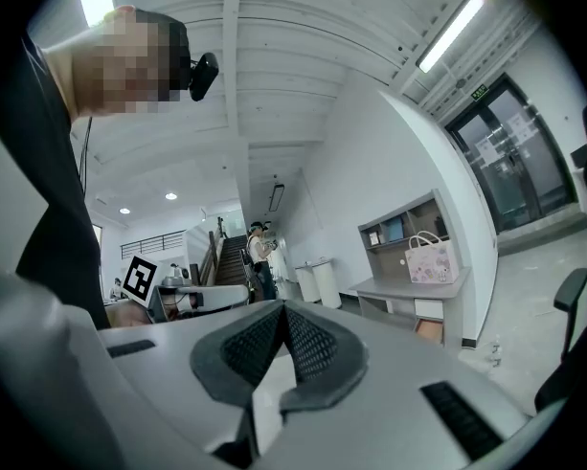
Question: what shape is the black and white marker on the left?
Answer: it's a square, tilted a bit.

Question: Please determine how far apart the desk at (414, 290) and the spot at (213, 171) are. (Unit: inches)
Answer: 132.4 inches

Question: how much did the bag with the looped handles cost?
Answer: i can't tell what the bag cost from a photo.

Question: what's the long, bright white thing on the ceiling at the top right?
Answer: a ceiling light

